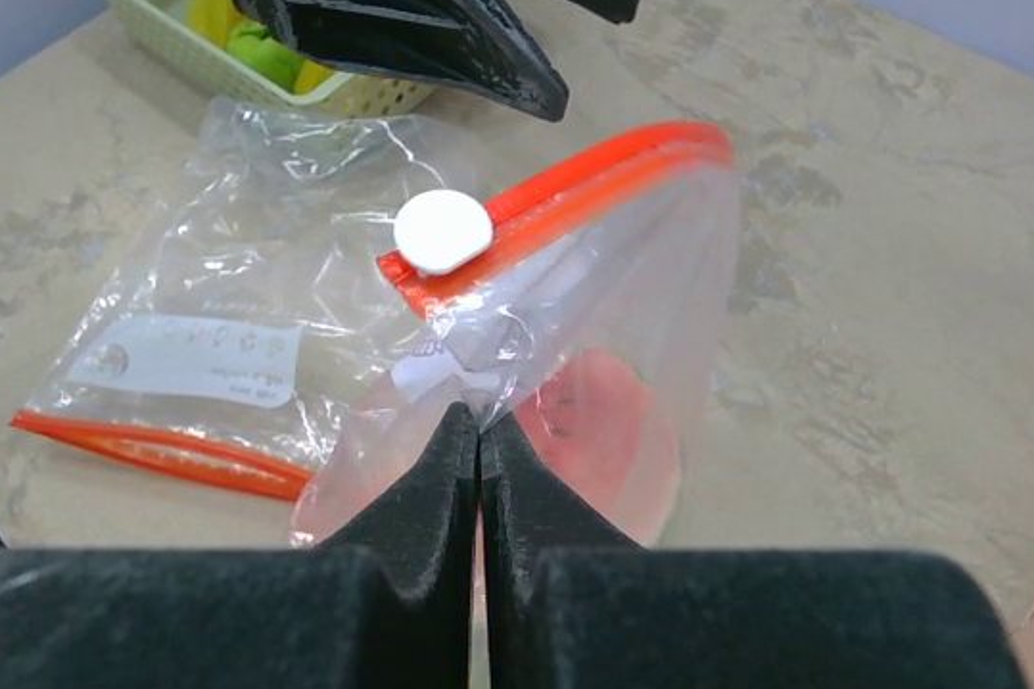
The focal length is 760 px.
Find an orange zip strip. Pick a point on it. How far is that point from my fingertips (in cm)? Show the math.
Where the fingertips would meet: pixel (479, 416), depth ≈ 15.0 cm
Orange zip strip: pixel (611, 173), depth ≈ 14.0 cm
Ahead = object depth − fingertip depth = 14.0 − 15.0 = -1.0 cm
Right of the fingertips ≈ 2.5 cm
Down from the fingertips ≈ -4.6 cm
Total distance = √(ahead² + right² + down²) = √((-1.0)² + 2.5² + (-4.6)²) = 5.3 cm
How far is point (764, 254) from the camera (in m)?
0.483
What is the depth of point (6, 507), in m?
0.449
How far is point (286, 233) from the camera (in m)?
0.513
